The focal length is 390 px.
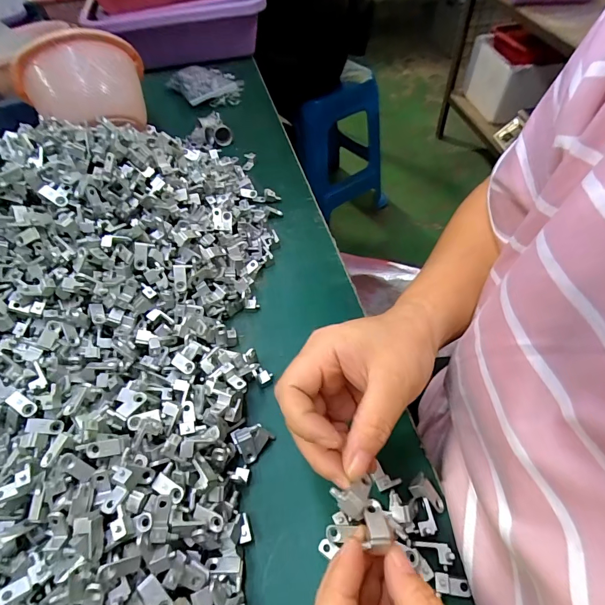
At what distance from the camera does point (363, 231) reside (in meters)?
1.419

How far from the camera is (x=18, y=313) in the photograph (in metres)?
0.314

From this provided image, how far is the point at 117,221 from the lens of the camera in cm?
34.6

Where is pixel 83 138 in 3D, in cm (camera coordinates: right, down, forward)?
(-19.3, -14.5, 34.5)

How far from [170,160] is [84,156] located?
0.072 meters

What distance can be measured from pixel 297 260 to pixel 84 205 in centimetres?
20.1

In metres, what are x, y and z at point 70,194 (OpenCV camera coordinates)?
(-0.196, -0.091, 0.330)

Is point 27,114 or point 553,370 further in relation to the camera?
point 27,114

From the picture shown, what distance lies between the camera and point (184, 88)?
627 mm

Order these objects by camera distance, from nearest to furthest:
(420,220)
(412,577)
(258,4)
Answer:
(412,577) < (258,4) < (420,220)

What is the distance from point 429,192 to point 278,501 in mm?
1445

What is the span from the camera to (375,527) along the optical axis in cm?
19.2

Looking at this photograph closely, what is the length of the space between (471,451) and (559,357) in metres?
0.084

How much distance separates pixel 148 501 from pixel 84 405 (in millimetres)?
87

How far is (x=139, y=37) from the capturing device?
630mm

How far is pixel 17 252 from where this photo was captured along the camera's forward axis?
32.6cm

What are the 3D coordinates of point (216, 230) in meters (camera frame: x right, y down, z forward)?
(-0.081, -0.068, 0.370)

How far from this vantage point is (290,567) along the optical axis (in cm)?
24.7

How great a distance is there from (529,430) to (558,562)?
2.13 inches

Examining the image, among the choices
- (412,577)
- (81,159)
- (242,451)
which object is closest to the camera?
(412,577)

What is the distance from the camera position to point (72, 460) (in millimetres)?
248

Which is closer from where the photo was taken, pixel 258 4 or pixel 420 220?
pixel 258 4

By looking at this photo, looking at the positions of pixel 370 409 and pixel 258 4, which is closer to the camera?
pixel 370 409
